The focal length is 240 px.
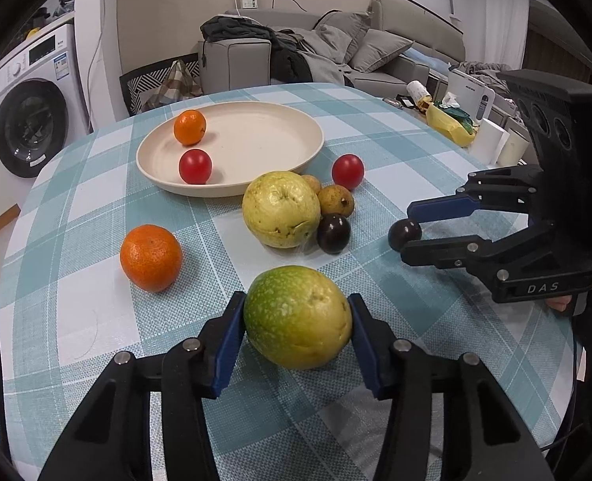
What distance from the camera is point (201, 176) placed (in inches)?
7.34

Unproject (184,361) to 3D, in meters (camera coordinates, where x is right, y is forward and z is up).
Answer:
(-0.036, 0.067, -0.040)

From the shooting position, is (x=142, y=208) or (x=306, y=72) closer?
(x=142, y=208)

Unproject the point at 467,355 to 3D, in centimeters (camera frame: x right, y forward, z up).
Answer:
(6.2, 6.4, -4.2)

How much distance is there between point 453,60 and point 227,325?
3471mm

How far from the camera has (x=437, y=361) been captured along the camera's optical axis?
0.234 feet

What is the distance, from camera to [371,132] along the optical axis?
314mm

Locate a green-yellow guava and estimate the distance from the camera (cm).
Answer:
[297,317], 8.9 cm

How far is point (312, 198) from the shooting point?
0.144 meters

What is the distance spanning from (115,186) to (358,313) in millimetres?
258

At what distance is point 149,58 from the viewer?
0.978m

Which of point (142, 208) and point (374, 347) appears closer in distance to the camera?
point (374, 347)

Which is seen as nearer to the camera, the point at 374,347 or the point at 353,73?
the point at 374,347

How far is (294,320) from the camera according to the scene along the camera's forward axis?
0.089 m

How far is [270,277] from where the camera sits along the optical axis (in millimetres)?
102

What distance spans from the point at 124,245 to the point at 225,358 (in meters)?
0.093

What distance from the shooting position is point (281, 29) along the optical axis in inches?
41.03

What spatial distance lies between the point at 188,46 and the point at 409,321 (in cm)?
174.6
